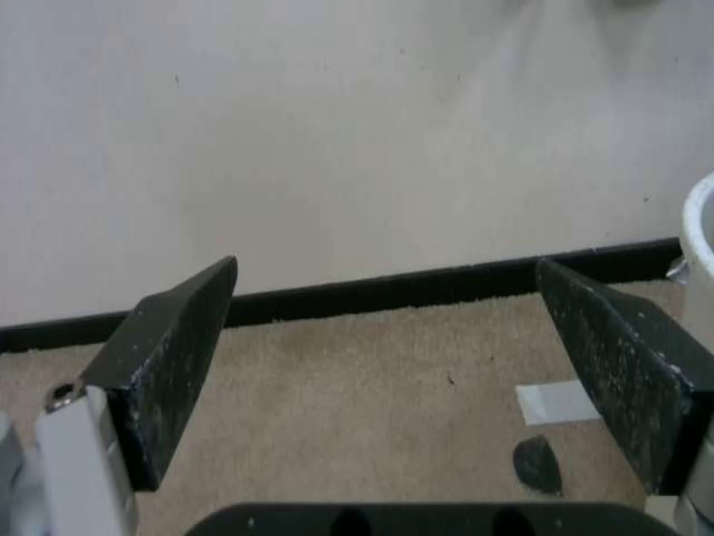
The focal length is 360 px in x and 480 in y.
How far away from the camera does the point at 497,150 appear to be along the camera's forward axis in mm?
546

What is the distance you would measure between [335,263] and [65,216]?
0.488 meters

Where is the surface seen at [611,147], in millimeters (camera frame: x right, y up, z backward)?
(377, 135, -532)

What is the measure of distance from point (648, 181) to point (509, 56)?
269mm

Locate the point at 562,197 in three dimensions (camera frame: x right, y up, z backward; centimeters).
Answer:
(32.4, 8.4, -56.8)

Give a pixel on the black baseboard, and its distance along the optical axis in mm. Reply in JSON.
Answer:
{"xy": [387, 286], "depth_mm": 647}

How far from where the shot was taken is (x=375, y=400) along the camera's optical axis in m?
0.540

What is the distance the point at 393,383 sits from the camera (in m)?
0.554

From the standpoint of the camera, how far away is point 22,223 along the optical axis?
0.661 metres

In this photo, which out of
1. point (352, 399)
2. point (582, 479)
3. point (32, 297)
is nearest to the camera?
point (582, 479)

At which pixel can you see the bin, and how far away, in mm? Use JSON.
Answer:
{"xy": [698, 224], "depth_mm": 201}

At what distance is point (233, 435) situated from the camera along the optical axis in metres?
0.526

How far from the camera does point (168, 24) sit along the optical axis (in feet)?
1.662

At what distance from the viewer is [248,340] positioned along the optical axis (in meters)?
0.666

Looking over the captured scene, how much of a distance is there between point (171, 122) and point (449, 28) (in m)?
0.425

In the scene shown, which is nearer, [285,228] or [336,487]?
[336,487]

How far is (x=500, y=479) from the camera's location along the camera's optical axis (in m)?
0.429

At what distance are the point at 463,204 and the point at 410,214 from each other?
3.38 inches

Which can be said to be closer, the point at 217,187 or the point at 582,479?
the point at 582,479
